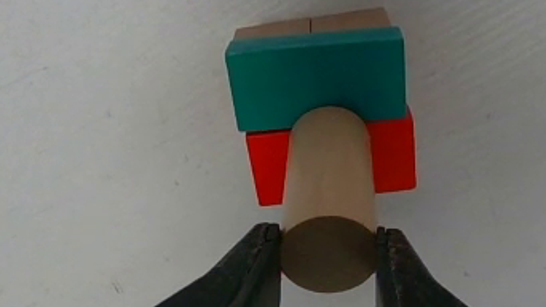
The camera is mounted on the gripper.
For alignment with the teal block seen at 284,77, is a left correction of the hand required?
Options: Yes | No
Yes

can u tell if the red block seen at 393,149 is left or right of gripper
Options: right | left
right

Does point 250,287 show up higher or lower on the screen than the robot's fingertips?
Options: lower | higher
lower

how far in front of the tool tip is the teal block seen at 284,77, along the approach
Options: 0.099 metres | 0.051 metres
0.051 metres

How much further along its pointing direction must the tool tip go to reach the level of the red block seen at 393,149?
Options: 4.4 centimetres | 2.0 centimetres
4.4 centimetres

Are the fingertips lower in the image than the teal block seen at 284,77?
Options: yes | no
yes

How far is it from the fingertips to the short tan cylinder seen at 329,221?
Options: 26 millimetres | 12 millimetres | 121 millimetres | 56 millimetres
12 millimetres

